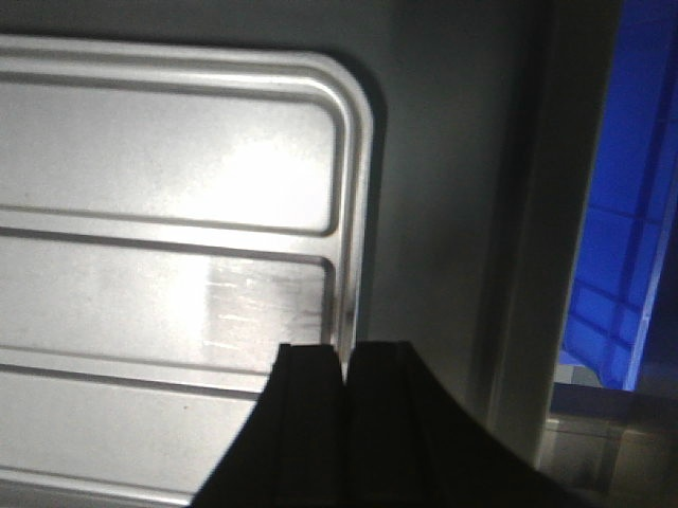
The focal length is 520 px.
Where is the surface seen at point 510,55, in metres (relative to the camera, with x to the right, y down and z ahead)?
(0.044, -0.046, 0.135)

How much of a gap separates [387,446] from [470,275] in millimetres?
78

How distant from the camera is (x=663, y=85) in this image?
16.29 inches

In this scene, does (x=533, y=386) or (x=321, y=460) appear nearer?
(x=321, y=460)

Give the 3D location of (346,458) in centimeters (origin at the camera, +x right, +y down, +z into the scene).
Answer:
(0.1, 3.3, 7.8)

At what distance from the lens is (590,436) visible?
0.207 metres

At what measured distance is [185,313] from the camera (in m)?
0.154

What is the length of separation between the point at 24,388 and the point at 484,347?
0.469 ft

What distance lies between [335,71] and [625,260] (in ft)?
1.253

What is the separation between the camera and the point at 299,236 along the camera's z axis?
145mm

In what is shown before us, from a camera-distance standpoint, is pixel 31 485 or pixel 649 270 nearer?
pixel 31 485

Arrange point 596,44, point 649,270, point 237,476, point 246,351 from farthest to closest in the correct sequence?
1. point 649,270
2. point 246,351
3. point 596,44
4. point 237,476

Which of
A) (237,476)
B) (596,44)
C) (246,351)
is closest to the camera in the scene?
(237,476)

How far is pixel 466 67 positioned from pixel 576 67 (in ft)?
0.088

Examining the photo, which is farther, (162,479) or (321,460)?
(162,479)

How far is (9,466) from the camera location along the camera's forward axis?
0.563 feet

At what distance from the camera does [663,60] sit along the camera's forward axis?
16.67 inches

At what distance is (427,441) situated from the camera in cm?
7.7

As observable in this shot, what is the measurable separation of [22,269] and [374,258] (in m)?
0.104

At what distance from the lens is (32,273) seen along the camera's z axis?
0.511 feet

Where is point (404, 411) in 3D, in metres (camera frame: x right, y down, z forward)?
(0.011, 0.030, 0.090)

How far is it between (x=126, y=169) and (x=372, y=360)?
0.289 ft

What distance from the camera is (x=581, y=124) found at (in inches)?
5.20
